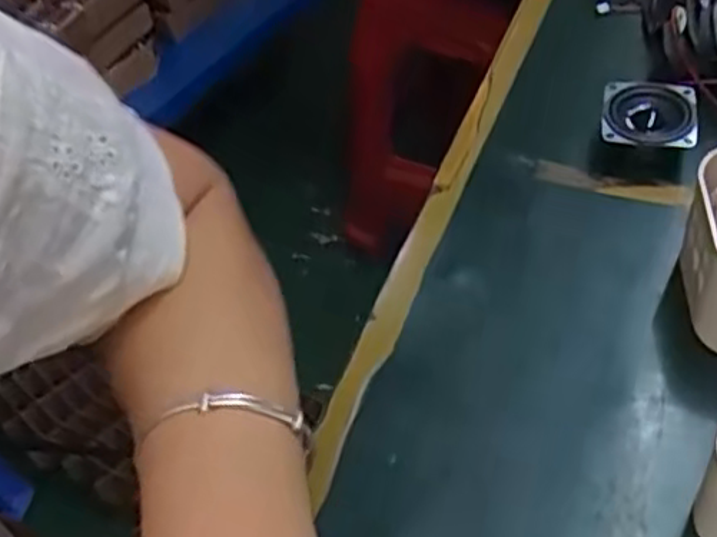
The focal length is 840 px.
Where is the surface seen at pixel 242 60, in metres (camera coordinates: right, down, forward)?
(-0.168, -0.312, 1.395)

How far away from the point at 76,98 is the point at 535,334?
21.1 cm

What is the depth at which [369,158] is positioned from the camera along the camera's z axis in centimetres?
133.7

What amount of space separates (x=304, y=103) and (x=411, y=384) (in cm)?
102.5

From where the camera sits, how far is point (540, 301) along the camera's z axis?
1.312ft

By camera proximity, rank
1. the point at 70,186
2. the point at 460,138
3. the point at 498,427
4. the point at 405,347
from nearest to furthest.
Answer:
1. the point at 70,186
2. the point at 498,427
3. the point at 405,347
4. the point at 460,138

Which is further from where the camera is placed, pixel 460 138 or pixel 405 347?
pixel 460 138

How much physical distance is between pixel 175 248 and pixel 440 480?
5.67 inches

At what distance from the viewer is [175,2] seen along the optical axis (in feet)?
4.439

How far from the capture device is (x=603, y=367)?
37.8 cm

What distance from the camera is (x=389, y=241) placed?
136.1 cm

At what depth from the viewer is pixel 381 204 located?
4.389ft

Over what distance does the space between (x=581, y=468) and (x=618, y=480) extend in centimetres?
1.7

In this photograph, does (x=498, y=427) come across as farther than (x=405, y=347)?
No

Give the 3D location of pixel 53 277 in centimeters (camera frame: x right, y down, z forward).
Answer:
(-10.0, 0.5, 30.6)

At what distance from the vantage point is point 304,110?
4.514 feet

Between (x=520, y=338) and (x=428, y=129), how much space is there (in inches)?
36.59

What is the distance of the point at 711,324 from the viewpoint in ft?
1.210

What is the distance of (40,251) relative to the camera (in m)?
0.301

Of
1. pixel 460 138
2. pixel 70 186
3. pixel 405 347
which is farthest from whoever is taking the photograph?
pixel 460 138

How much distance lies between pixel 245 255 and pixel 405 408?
99 mm

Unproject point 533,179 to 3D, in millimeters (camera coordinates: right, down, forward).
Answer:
(97, -48, 462)

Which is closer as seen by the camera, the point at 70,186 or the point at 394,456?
the point at 70,186
